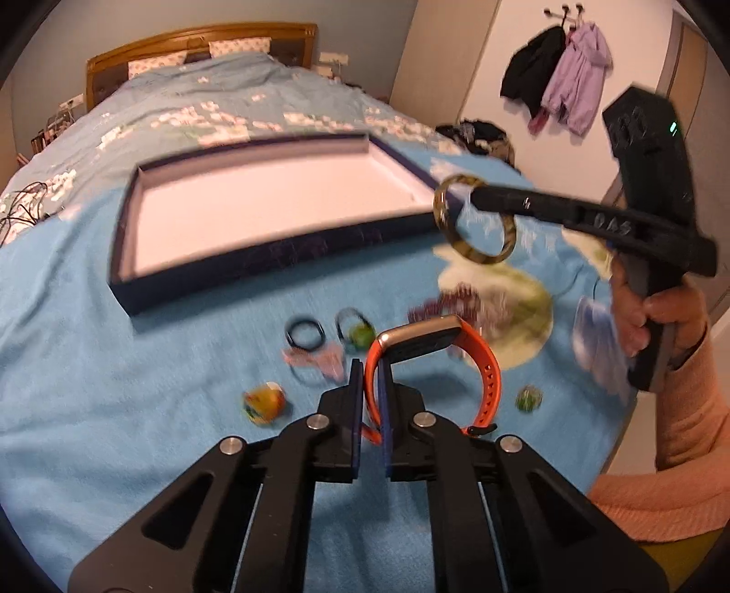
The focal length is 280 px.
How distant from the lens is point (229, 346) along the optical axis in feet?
0.48

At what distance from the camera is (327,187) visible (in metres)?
0.28

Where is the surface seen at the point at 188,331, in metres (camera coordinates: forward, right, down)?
(0.143, -0.109, 0.023)

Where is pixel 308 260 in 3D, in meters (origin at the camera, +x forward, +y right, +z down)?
(0.203, -0.044, -0.024)

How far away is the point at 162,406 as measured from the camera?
110 millimetres

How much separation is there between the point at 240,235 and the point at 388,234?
0.406 ft

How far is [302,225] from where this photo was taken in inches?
8.94

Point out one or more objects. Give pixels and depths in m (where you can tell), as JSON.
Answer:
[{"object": "purple beaded bracelet", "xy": [450, 306]}, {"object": "dark ring", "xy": [305, 334]}, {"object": "watch", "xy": [461, 361], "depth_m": 0.174}, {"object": "shallow dark-rimmed tray", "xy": [256, 260], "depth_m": 0.181}]

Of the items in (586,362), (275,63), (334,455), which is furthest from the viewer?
(275,63)

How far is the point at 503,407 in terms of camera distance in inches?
6.12

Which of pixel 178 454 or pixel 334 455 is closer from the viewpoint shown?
pixel 334 455

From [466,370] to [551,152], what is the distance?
167.1cm

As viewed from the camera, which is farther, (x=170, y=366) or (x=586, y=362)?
(x=586, y=362)

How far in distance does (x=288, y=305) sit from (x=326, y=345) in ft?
0.12

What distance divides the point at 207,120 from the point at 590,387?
866 millimetres

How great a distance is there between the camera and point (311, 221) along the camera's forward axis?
0.766 ft

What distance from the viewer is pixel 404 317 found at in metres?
0.19

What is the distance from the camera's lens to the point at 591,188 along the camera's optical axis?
106.9 centimetres
